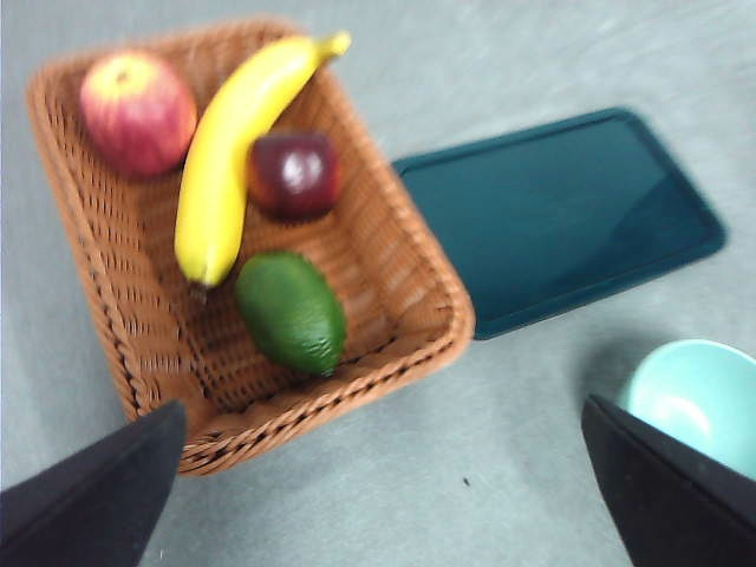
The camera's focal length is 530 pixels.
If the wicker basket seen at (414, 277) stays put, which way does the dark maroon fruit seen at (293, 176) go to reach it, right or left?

Right.

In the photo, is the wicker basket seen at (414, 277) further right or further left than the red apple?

Right.

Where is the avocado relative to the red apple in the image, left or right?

Right.

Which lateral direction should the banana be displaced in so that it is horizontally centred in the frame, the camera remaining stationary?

Right.

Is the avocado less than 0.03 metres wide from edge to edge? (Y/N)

N.

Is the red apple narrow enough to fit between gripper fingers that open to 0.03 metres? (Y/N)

N.

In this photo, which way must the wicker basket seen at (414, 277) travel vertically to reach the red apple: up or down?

Up.

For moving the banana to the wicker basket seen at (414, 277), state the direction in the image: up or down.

Down.

